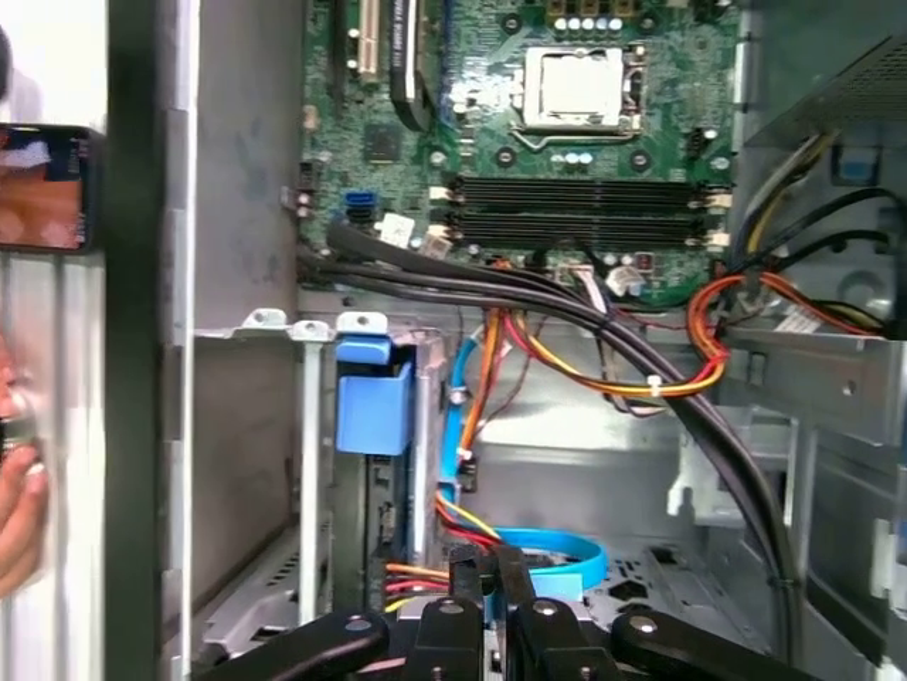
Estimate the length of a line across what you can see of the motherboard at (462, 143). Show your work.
Physical size ≈ 24.8 cm
Edge pixels: (303, 137), (732, 154)
Size in the image = √((732 - 303)² + (154 - 137)²) = 429 px
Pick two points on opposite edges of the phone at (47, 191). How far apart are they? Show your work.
Physical size ≈ 7.9 cm
Edge pixels: (46, 252), (49, 125)
Size in the image = √((49 - 46)² + (252 - 125)²) = 127 px
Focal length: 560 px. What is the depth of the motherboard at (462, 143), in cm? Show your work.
Depth = focal length · physical size / size in the image = 560 · 24.8 / 429 = 32.4 cm
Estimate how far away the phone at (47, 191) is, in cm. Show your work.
Depth = focal length · physical size / size in the image = 560 · 7.9 / 127 = 34.8 cm
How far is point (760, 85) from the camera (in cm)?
30.2
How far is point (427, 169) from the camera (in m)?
0.327
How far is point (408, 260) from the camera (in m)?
0.260
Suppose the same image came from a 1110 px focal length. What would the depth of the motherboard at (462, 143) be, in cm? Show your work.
Depth = focal length · physical size / size in the image = 1110 · 24.8 / 429 = 64.2 cm
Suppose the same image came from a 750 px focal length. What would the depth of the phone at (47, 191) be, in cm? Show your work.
Depth = focal length · physical size / size in the image = 750 · 7.9 / 127 = 46.7 cm
